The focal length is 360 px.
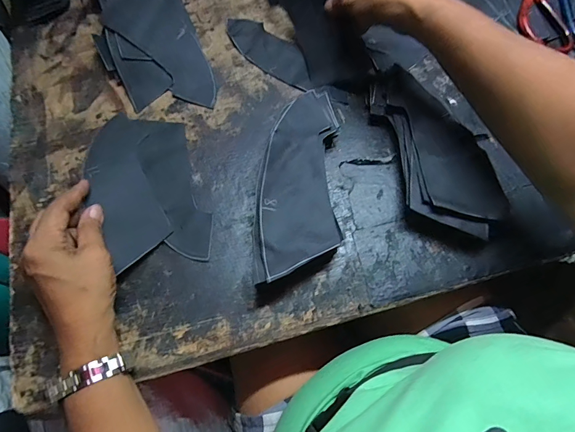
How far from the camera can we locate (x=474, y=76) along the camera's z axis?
294mm

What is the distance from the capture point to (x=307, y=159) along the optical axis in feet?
1.144

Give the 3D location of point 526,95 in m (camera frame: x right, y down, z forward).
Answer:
(0.179, -0.090, 0.266)

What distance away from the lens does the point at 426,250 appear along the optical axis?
0.354 meters

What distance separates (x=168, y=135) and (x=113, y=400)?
0.261 m

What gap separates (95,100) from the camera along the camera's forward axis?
41.2cm

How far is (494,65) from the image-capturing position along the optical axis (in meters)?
0.276

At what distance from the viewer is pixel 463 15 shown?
286 mm

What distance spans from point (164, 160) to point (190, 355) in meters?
0.201

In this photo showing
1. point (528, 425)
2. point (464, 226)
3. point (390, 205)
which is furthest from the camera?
point (390, 205)

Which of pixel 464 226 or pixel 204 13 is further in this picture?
pixel 204 13

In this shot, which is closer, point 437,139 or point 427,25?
point 427,25

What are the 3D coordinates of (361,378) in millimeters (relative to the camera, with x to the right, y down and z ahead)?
(66, 144, 317)

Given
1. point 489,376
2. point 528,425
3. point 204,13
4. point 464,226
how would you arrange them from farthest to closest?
point 204,13, point 464,226, point 489,376, point 528,425

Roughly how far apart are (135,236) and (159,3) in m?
0.284

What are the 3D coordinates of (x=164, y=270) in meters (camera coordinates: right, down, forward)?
(-0.119, 0.053, 0.342)

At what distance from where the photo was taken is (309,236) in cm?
32.3

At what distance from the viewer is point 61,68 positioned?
426 mm

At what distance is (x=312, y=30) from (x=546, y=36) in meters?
0.295

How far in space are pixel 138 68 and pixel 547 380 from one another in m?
0.454

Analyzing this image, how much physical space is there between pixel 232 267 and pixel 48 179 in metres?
0.218

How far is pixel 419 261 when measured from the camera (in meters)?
0.350

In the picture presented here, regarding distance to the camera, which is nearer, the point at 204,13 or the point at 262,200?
the point at 262,200
